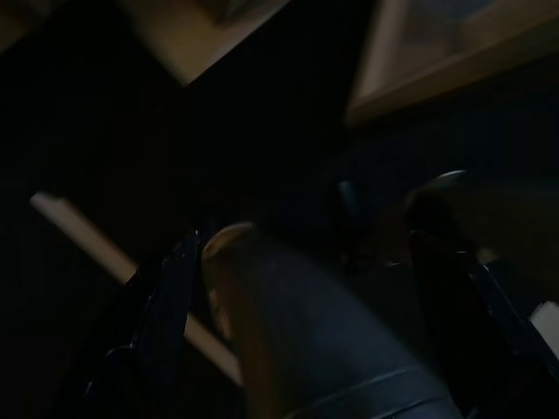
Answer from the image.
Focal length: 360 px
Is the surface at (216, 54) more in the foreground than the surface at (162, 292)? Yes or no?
no
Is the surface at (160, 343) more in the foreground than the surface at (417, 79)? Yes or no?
yes
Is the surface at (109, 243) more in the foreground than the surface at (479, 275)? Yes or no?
no
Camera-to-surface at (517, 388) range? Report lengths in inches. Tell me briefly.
Somewhere near 2.6 inches.
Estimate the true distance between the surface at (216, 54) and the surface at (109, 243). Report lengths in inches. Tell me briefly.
~15.1 inches
